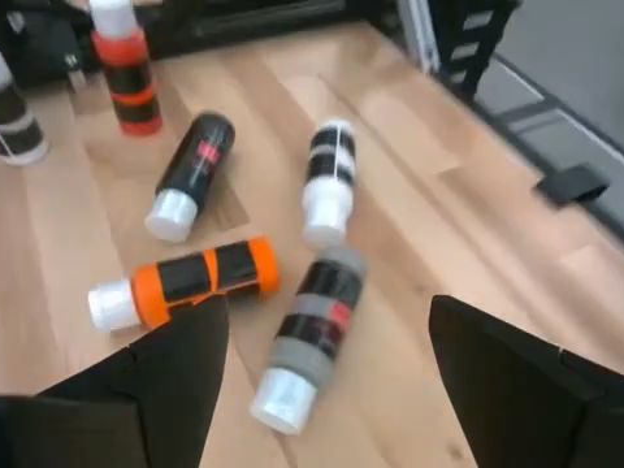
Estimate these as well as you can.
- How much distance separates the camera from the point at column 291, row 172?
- It's roughly 32.0 centimeters from the lens.
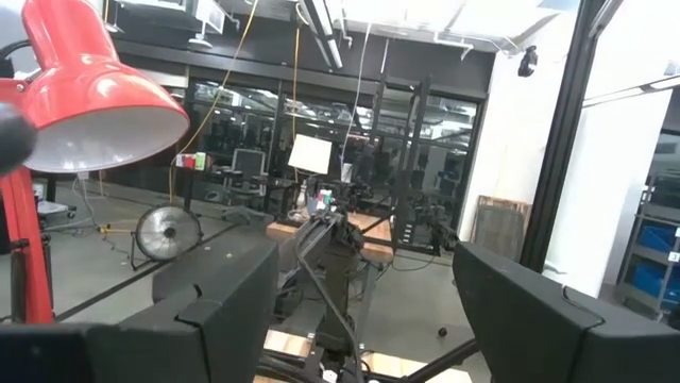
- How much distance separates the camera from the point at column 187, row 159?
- It's roughly 444.8 centimeters from the lens.
